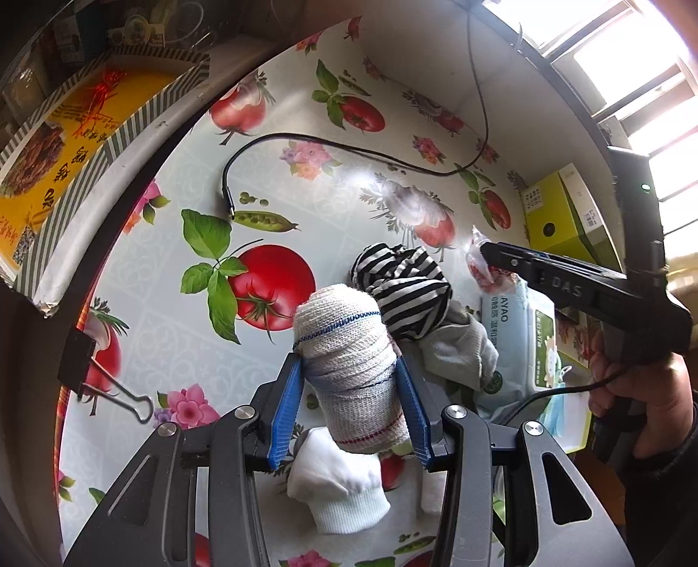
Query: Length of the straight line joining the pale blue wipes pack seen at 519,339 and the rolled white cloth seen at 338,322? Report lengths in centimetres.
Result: Approximately 20.7 cm.
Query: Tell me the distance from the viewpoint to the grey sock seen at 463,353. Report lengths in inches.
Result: Maybe 8.1 in.
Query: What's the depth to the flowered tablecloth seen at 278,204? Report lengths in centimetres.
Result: It's roughly 21.8 cm from the lens.
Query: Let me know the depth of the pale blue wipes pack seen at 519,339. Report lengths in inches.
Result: Estimated at 8.7 in.
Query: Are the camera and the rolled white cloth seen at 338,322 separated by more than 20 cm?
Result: No
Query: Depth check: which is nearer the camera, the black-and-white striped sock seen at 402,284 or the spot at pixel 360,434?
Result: Going with the spot at pixel 360,434.
